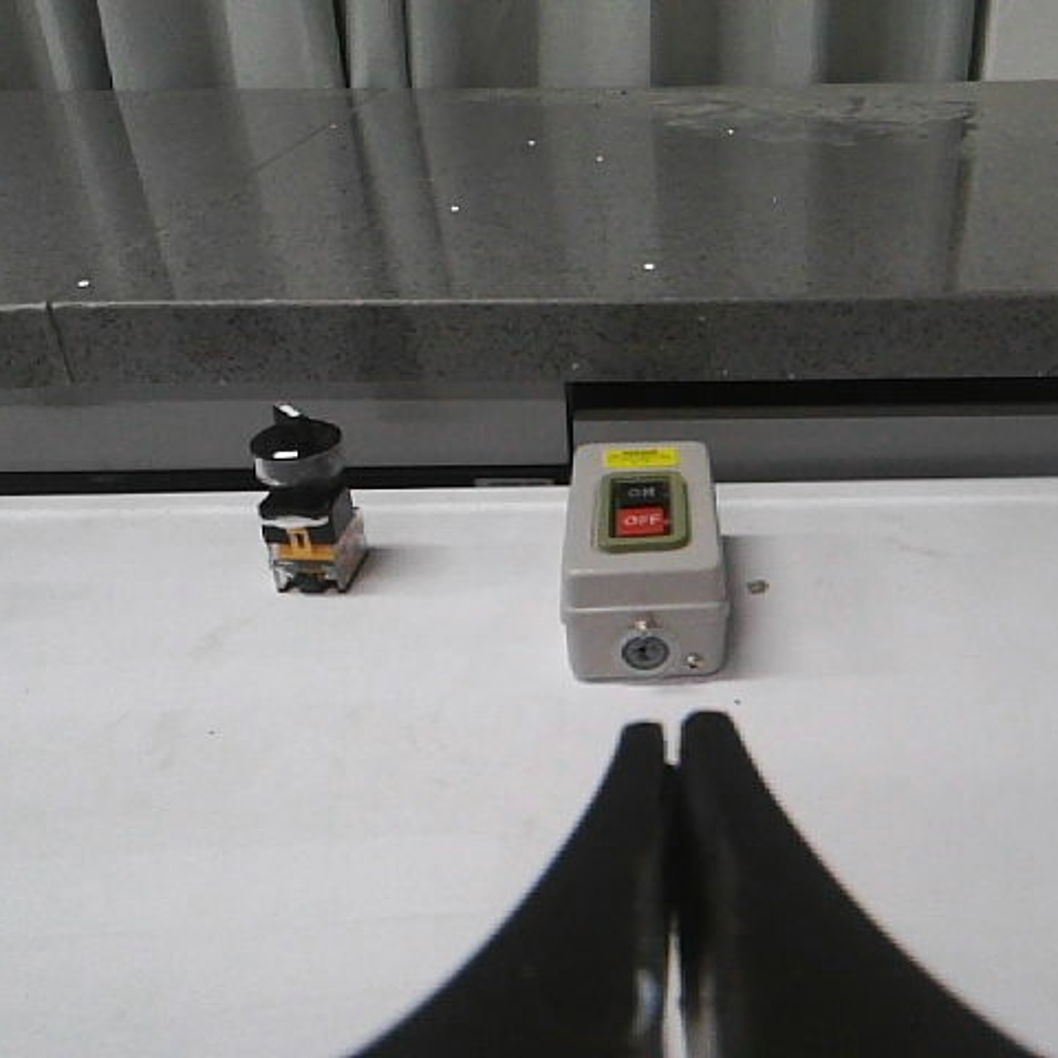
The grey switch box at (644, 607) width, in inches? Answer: about 2.2 inches
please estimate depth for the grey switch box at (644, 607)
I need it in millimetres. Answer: about 376 millimetres
